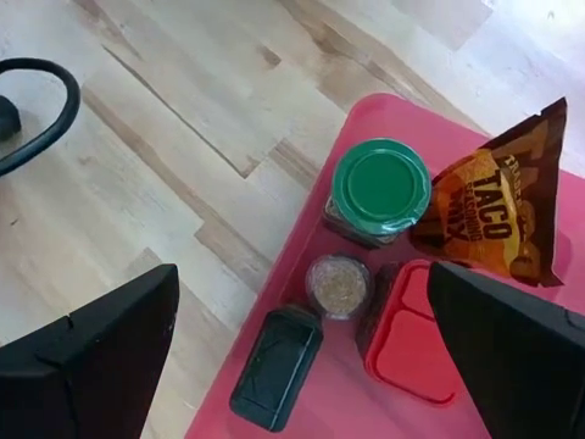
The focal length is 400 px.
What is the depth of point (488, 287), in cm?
9.2
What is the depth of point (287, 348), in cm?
20.0
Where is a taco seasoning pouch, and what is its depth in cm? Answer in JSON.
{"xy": [497, 207], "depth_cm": 20.0}
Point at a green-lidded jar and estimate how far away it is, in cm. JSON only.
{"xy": [382, 187], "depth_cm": 18.2}
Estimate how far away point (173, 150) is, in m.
0.307
